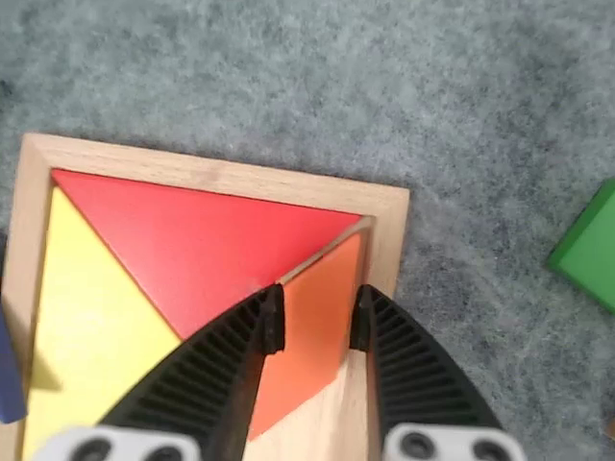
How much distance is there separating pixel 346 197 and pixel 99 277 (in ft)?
0.274

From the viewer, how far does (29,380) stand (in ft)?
0.463

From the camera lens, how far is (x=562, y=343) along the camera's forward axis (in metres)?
0.156

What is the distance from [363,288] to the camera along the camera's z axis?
13.1cm

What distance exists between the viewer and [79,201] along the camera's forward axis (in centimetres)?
13.9

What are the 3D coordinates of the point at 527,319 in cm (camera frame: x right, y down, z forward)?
(8.0, 3.3, 15.5)

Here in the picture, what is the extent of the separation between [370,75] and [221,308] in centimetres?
9.2

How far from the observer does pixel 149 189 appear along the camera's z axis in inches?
5.48

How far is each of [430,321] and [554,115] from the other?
83 millimetres

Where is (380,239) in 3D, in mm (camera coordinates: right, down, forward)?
(25, 5, 142)

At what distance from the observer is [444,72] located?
0.487 ft

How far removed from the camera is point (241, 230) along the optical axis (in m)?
0.141

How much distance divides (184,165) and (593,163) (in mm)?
139

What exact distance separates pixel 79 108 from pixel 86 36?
0.94 inches

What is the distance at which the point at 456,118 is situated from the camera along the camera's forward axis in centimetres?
15.0

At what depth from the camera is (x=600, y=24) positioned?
14.9cm

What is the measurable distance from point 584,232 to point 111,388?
164 millimetres

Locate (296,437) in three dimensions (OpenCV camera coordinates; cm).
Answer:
(-0.2, 7.3, 15.1)
